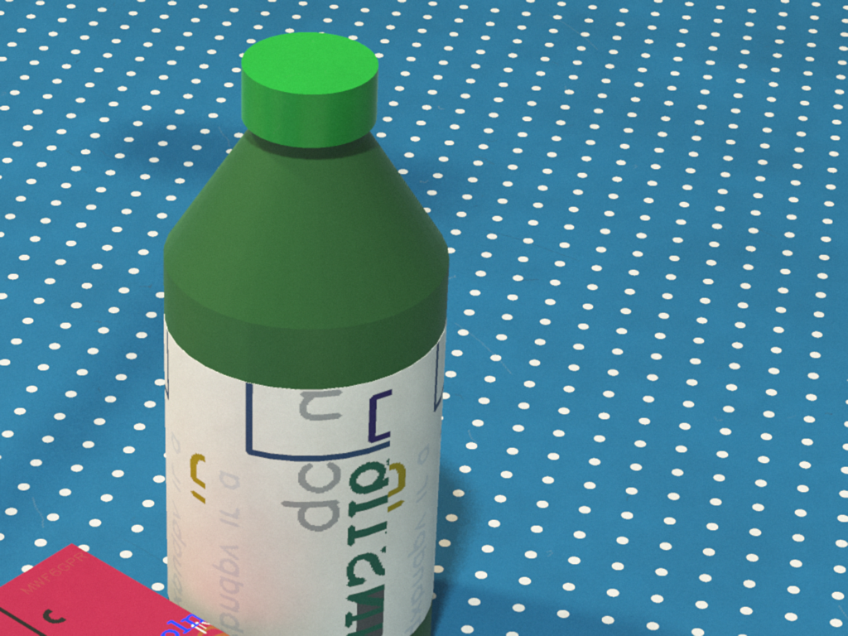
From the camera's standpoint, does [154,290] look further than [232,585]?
Yes

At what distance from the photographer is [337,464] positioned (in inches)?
24.27

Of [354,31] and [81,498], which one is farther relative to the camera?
[354,31]

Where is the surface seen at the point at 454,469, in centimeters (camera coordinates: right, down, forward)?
(0.8, 4.1, 74.4)

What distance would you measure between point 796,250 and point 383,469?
26.6 centimetres

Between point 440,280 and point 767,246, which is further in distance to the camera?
point 767,246

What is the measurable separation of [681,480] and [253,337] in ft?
0.61

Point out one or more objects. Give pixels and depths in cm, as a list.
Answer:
- bottle [305, 364]: 60.1 cm

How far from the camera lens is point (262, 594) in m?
0.64

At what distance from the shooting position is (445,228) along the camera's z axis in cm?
85.5

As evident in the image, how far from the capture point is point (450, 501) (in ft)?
2.40

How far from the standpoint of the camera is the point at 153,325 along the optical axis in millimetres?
801

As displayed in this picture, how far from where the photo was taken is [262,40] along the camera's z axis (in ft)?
1.99

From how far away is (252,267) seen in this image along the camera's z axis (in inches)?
23.53

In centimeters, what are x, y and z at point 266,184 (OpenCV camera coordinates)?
(-3.4, -2.9, 59.8)

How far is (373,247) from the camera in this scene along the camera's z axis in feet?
1.97

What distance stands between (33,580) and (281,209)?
0.398 feet

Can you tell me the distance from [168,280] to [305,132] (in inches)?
2.01
